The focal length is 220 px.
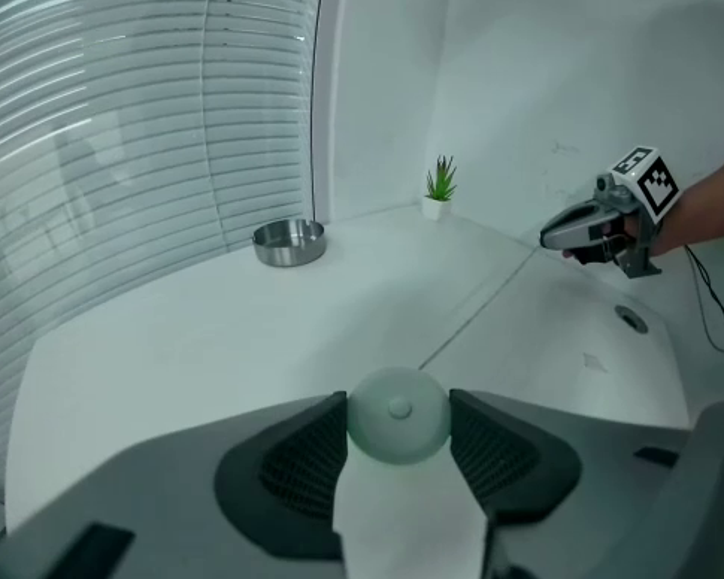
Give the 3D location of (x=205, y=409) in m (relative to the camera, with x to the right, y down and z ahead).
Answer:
(-0.127, 0.095, 0.154)

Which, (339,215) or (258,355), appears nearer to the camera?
(258,355)

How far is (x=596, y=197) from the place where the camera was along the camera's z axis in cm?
20.1

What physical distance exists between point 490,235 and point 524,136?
8.62 inches

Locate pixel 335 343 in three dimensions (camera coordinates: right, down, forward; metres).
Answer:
(-0.026, 0.051, 0.211)

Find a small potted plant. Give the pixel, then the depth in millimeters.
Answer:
(438, 181), 426 millimeters

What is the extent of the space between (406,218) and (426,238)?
0.098 meters

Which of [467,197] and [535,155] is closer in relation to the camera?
[535,155]

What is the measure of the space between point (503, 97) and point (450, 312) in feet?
1.495

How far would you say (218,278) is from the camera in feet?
0.945

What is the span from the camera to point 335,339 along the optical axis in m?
0.215

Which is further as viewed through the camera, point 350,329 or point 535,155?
point 535,155

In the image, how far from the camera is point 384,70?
1.033ft

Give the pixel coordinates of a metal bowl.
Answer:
(290, 241)

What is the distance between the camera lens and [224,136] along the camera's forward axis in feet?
0.861

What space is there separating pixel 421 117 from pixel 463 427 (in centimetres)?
57.6

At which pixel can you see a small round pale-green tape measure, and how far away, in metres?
(400, 415), 0.094 metres

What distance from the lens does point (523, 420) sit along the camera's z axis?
0.057m

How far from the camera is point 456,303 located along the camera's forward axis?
0.254 m

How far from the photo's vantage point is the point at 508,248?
0.379 meters
